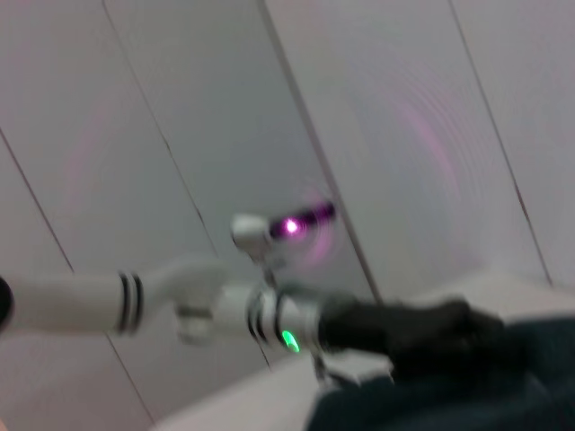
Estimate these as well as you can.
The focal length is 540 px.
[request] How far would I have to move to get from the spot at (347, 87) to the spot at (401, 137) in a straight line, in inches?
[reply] approximately 7.1in
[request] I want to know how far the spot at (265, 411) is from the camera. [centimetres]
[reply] approximately 69.4cm
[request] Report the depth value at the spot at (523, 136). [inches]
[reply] approximately 25.4in
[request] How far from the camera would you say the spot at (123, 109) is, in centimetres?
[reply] approximately 132.9cm
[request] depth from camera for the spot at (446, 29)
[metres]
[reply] approximately 0.680m
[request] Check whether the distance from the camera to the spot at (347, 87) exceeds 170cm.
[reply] no
